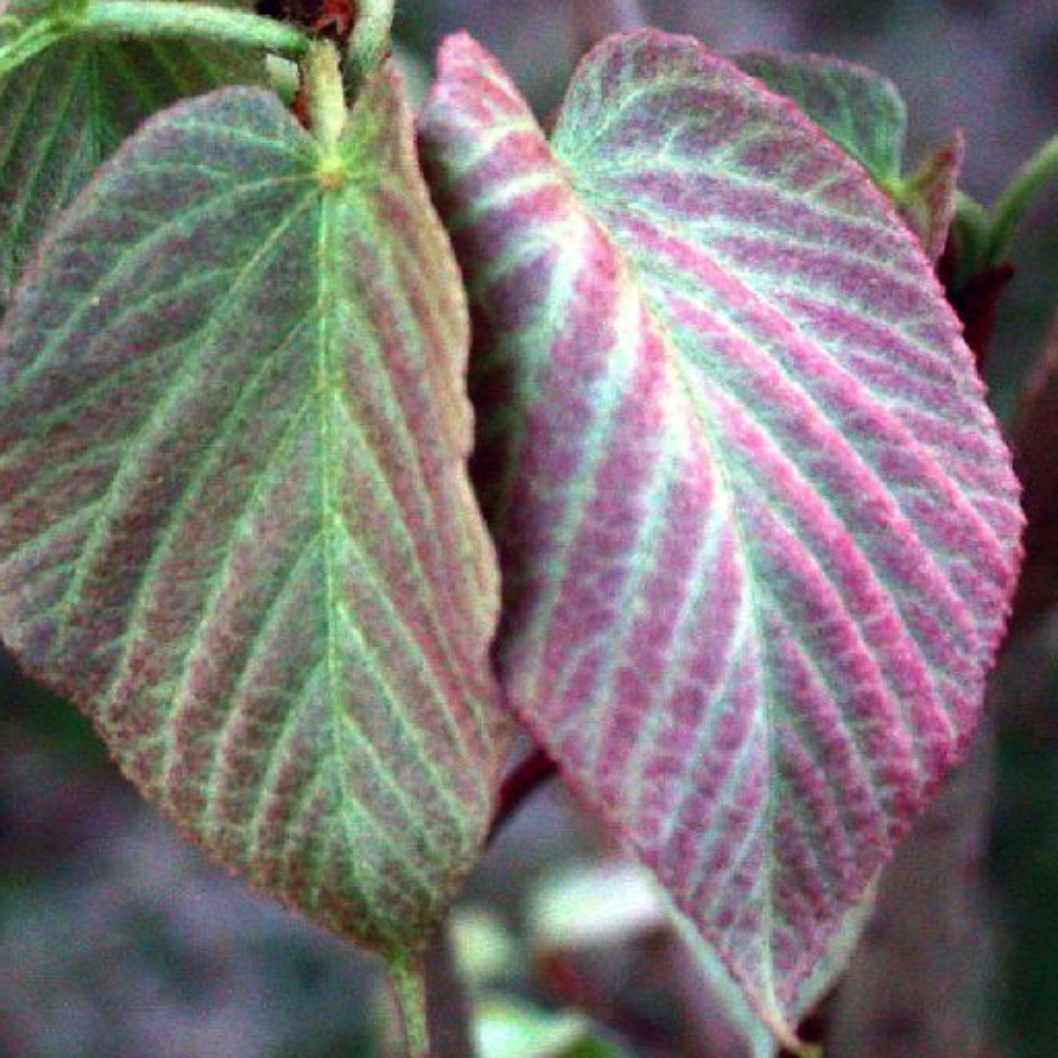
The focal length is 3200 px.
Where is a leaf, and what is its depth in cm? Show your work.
Pixel: (720, 480)
Edge pixels: (612, 42), (786, 1025)
Apparent size = √((786 − 612)² + (1025 − 42)²) = 998 px
Physical size ≈ 4.9 cm
Depth = focal length × physical size / apparent size = 3200 × 4.9 / 998 = 15.7 cm
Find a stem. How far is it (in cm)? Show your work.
Pixel: (191, 25)
Edge pixels: (85, 13), (308, 38)
Apparent size = √((308 − 85)² + (38 − 13)²) = 224 px
Physical size ≈ 1.2 cm
Depth = focal length × physical size / apparent size = 3200 × 1.2 / 224 = 17.1 cm
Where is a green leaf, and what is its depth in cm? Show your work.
Pixel: (259, 507)
Edge pixels: (178, 104), (401, 984)
Apparent size = √((401 − 178)² + (984 − 104)²) = 908 px
Physical size ≈ 4.6 cm
Depth = focal length × physical size / apparent size = 3200 × 4.6 / 908 = 16.2 cm
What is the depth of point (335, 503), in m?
0.16
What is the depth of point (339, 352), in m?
0.16
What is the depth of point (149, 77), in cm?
18.5
